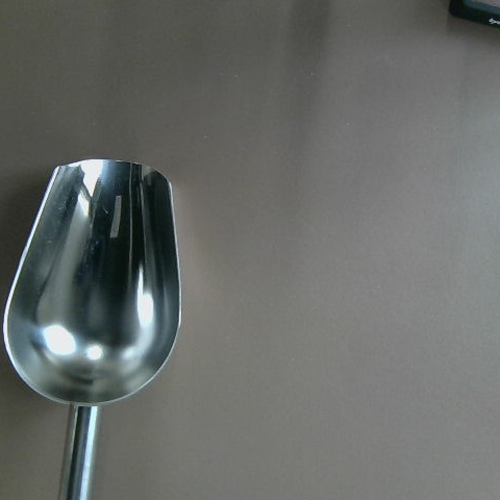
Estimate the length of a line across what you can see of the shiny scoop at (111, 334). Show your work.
Real size ≈ 9.4 cm
Opposite edges: (7, 302), (169, 353)
Size in the image = √((169 − 7)² + (353 − 302)²) = 170 px
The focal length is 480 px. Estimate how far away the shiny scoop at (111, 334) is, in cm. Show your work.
Depth = focal length × real size / size in the image = 480 × 9.4 / 170 = 26.5 cm
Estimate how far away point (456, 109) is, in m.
0.331
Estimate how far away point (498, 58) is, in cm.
33.2
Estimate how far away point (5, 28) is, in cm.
30.0
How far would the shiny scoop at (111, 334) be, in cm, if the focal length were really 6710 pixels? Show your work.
Depth = focal length × real size / size in the image = 6710 × 9.4 / 170 = 371.0 cm
